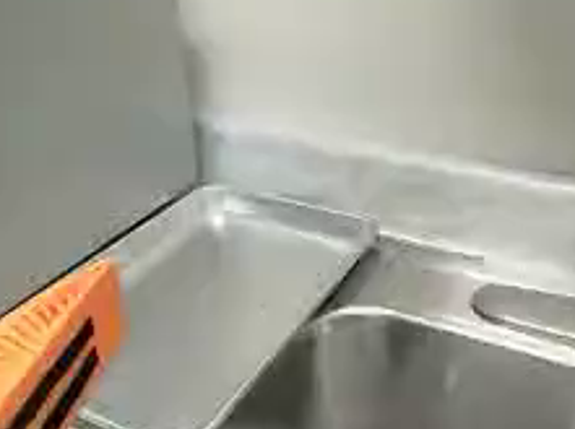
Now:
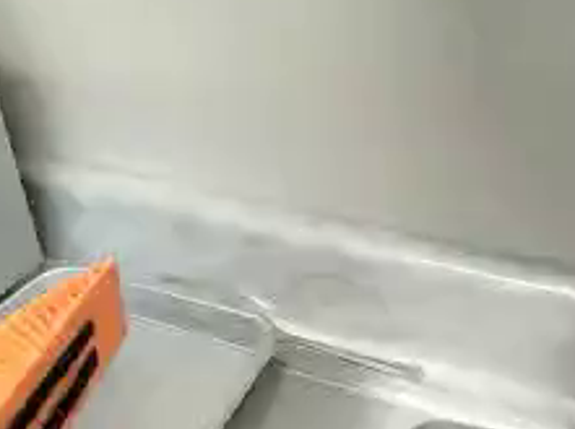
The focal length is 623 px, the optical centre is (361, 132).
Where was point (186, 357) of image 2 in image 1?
[308, 244]
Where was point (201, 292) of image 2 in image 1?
[316, 204]
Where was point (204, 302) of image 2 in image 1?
[319, 209]
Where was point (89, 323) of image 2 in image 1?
on the gripper
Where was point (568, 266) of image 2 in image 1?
out of view
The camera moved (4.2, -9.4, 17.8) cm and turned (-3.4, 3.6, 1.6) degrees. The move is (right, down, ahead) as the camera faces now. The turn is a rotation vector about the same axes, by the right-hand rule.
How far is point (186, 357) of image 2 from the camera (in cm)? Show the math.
Same point in image 1: (308, 244)
Lens distortion: small
Corrected for the turn = (308, 244) rotated by (3.4, -3.6, -1.6) degrees = (272, 209)
Parallax in y = 209 - 357 = -148 px
Pixels from centre = 209 - 132 = 77 px
Depth = (focal length * move down - pixels from centre * move ahead) / parallax = (623 * (-9.4) - 77 * 17.8) / (-148) = (-5856.2 - 1370.6) / (-148) = -7226.8 / (-148) = 48.8 cm
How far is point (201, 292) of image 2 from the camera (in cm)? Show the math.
Same point in image 1: (316, 204)
Lens distortion: small
Corrected for the turn = (316, 204) rotated by (3.4, -3.6, -1.6) degrees = (278, 169)
Parallax in y = 169 - 292 = -123 px
Pixels from centre = 169 - 132 = 37 px
Depth = (focal length * move down - pixels from centre * move ahead) / parallax = (623 * (-9.4) - 37 * 17.8) / (-123) = (-5856.2 - 658.6) / (-123) = -6514.8 / (-123) = 53.0 cm
